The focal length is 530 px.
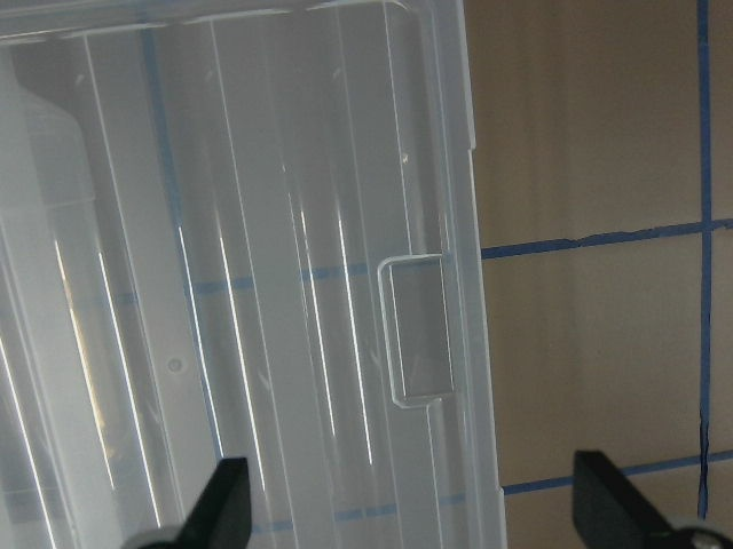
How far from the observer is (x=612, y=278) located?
0.494 meters

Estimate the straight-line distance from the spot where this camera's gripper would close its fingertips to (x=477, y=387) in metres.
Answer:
0.155

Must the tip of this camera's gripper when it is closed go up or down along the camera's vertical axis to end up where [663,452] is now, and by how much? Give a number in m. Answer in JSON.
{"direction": "down", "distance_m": 0.121}

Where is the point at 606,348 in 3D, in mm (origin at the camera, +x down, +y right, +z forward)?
(70, 226, 507)

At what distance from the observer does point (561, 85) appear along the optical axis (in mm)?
458

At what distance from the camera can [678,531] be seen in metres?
0.110

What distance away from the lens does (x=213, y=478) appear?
5.21 inches

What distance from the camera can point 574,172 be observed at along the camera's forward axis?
18.62 inches

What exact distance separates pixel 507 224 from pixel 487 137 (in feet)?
0.258

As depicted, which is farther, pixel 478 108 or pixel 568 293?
pixel 568 293

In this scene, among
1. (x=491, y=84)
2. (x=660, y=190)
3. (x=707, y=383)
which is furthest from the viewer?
(x=707, y=383)

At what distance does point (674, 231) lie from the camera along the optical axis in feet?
1.612

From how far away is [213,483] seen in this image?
0.129 m

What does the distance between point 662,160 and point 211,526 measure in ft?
1.628

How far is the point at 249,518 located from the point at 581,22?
1.526ft

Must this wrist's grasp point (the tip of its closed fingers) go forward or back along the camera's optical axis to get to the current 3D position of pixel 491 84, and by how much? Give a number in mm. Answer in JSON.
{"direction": "forward", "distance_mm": 292}

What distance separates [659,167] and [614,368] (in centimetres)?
19.2

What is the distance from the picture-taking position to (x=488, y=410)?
12.09 inches

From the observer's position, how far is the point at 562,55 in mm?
453

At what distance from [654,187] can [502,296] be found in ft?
0.555

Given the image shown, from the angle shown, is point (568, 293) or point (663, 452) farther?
point (663, 452)

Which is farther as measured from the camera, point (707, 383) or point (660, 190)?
point (707, 383)

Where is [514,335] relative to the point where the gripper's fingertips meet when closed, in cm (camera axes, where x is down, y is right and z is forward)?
(-0.1, 12.4, 33.7)

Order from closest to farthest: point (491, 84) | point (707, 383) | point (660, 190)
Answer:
point (491, 84)
point (660, 190)
point (707, 383)

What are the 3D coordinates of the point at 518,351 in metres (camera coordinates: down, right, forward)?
(0.073, 0.140, 0.500)

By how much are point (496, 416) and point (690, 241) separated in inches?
9.60

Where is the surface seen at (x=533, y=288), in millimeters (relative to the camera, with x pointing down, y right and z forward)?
(13, 151, 490)
